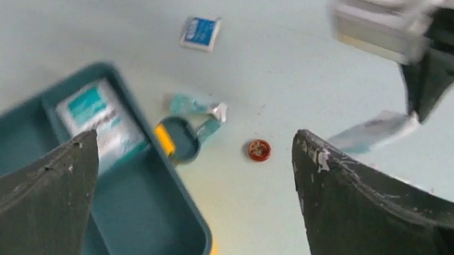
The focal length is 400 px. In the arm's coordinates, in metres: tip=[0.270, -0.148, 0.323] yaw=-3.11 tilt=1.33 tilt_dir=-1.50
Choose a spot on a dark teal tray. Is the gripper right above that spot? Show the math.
Dark teal tray: pixel (147, 241)
Where the gripper would land: (242, 234)
Error right in the image ≈ -0.076 m
Error up in the image ≈ -0.017 m
Image right, in the arm's axes = (cos(yaw), sin(yaw)) = (cos(-3.11), sin(-3.11)) = (-1.000, -0.032)
Image up, in the arm's axes = (-sin(yaw), cos(yaw)) = (0.032, -1.000)
Move = error right × image right + error up × image up = -0.076 × (-1.000, -0.032) + (-0.017) × (0.032, -1.000) = (0.075, 0.019) m
Goal = tip + move = (0.270, -0.148) + (0.075, 0.019) = (0.345, -0.129) m
Distance to move = √(0.075² + 0.019²) = 0.077 m
Lined up (within 0.02 m)? 0.077 ≥ 0.02, so no
